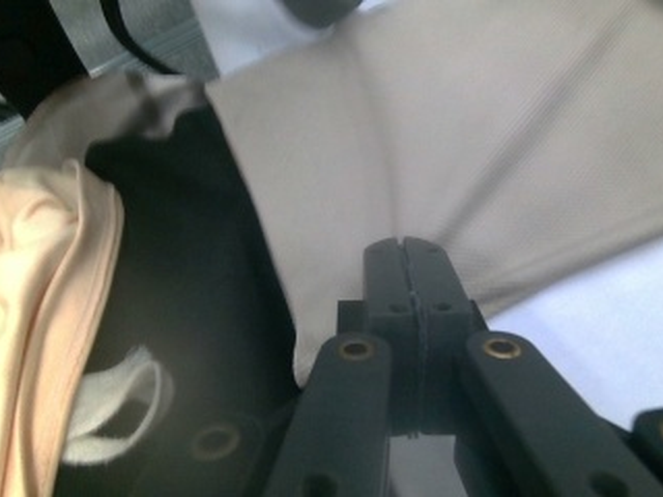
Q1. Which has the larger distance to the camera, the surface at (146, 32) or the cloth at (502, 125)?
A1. the surface at (146, 32)

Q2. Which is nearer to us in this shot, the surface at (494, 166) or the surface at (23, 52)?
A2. the surface at (494, 166)

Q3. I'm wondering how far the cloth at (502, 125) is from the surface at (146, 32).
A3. approximately 1392 mm

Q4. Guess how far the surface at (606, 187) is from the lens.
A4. approximately 99 mm

